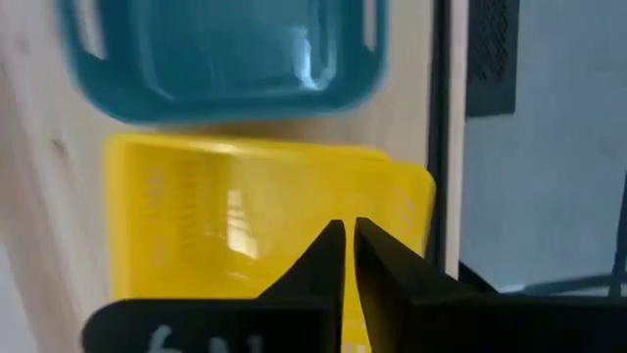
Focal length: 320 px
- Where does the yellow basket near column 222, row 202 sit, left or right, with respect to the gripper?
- left
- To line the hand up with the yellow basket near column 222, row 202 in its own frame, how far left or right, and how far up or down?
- 3.2 inches left, 1.8 inches down
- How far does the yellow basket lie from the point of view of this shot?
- 9.4 inches
